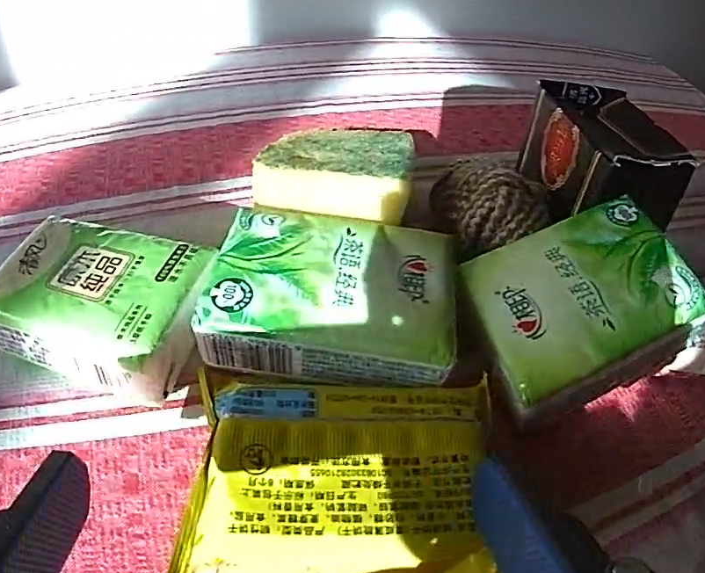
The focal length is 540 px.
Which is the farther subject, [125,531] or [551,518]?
[125,531]

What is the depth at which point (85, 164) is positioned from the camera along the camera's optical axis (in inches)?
9.24

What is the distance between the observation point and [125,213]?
0.211 m

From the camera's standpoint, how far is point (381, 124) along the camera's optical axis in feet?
0.915

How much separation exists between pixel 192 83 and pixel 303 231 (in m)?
0.189

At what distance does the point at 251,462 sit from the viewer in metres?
0.121

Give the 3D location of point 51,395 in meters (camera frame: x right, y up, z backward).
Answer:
(-0.093, -0.034, -0.147)

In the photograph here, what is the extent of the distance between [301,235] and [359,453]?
0.231 ft

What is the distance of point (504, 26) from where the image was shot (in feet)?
1.343

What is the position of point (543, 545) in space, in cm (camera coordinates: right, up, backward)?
(3.4, -4.3, -8.0)

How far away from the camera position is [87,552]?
0.115m

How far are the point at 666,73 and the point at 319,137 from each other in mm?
426

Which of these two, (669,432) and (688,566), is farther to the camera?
(669,432)

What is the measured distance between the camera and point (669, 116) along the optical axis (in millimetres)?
357

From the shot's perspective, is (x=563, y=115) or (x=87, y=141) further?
(x=87, y=141)

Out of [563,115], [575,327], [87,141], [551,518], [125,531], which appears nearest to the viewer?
[551,518]

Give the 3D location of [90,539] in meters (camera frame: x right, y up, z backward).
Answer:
(-0.067, -0.066, -0.118)

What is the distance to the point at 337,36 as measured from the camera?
37.5 cm

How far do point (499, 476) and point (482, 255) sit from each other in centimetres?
8.3

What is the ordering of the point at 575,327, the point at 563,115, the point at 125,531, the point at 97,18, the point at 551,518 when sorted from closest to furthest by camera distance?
1. the point at 551,518
2. the point at 125,531
3. the point at 575,327
4. the point at 563,115
5. the point at 97,18

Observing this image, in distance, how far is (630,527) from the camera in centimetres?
13.5

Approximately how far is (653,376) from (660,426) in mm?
21

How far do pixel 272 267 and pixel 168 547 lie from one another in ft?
0.272
